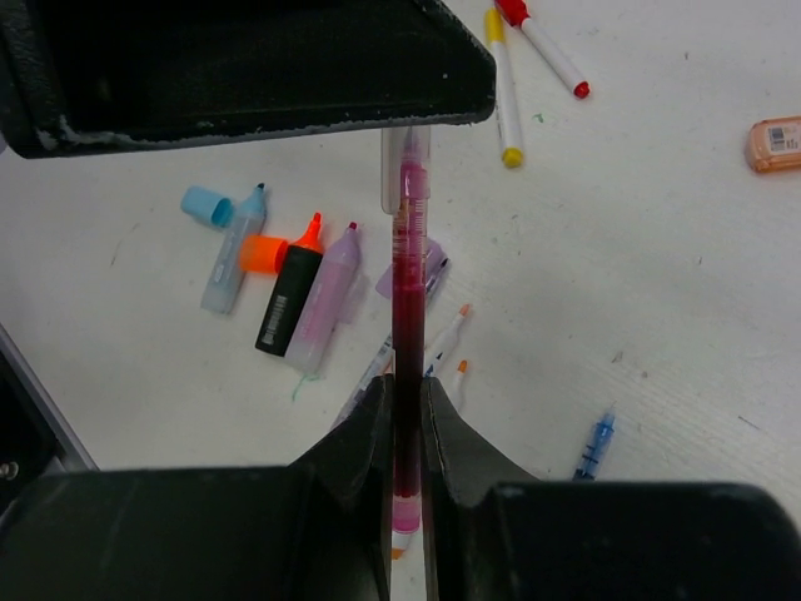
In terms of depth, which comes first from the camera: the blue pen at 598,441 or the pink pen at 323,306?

The blue pen.

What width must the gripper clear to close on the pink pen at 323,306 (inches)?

0.9 in.

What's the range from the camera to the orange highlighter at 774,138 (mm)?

244 mm.

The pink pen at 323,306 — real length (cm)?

10.2 cm.

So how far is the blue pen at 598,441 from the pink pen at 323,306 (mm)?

176 mm.

